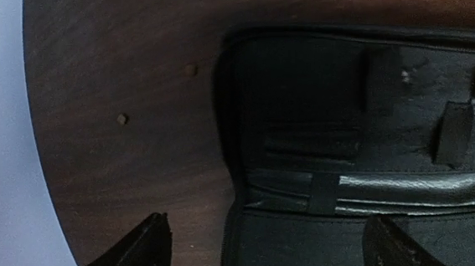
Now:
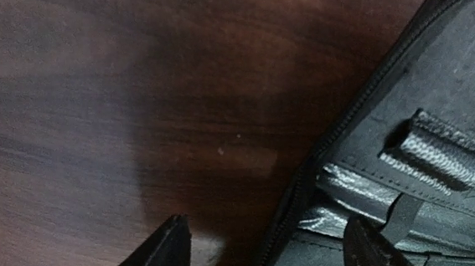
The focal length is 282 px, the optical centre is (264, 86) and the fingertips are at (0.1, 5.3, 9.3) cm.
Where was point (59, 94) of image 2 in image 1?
[131, 171]
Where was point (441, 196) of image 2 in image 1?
[347, 167]
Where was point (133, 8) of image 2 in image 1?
[145, 125]
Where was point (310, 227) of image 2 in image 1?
[254, 206]
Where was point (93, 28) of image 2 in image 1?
[134, 139]
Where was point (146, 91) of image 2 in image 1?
[162, 158]
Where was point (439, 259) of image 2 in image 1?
[401, 219]
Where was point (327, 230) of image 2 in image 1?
[267, 206]
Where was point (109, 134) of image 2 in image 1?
[155, 182]
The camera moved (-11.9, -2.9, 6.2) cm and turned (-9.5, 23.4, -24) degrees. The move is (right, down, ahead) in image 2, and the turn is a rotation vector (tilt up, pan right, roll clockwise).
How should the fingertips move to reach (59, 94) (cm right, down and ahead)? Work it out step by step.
In image 1: (131, 171)
Lens distortion: too large to triangulate
Depth by eye ≈ 8.7 cm
Right of the camera ≈ -7.6 cm
Down from the camera ≈ 0.3 cm
From the fingertips = (right, down, depth) - fingertips = (-7.6, 0.3, 8.7) - (0.1, 5.3, 9.3) = (-7.7, -5.0, -0.6) cm
Would the fingertips close on that exact spot? no
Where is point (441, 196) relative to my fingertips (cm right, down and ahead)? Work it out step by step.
In image 1: (347, 167)
Lens distortion: too large to triangulate
Depth by eye ≈ 10.7 cm
Right of the camera ≈ 8.2 cm
Down from the camera ≈ 5.2 cm
From the fingertips = (right, down, depth) - fingertips = (8.2, 5.2, 10.7) - (0.1, 5.3, 9.3) = (8.1, -0.1, 1.4) cm
Would the fingertips close on that exact spot? no
